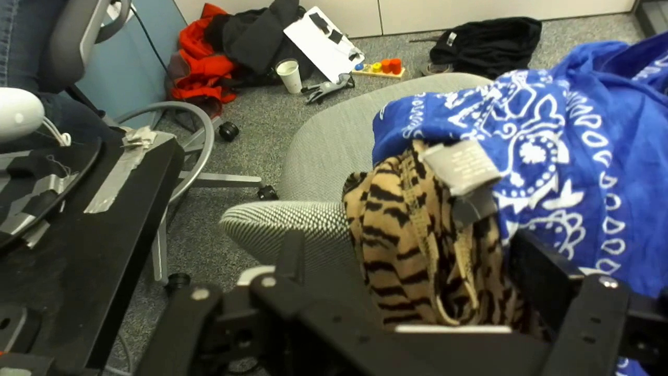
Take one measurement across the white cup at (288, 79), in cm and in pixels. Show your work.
Real size ≈ 13.9 cm
Endpoints: (285, 59), (291, 93)
Size in the image = sqrt((291 - 285)^2 + (93 - 59)^2) = 35 px
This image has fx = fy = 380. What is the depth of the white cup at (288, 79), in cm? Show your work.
Depth = focal length * real size / size in the image = 380 * 13.9 / 35 = 150.9 cm
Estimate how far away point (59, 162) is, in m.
0.336
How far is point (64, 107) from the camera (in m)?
0.787
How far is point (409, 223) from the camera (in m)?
0.161
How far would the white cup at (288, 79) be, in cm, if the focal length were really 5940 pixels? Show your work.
Depth = focal length * real size / size in the image = 5940 * 13.9 / 35 = 2359.0 cm
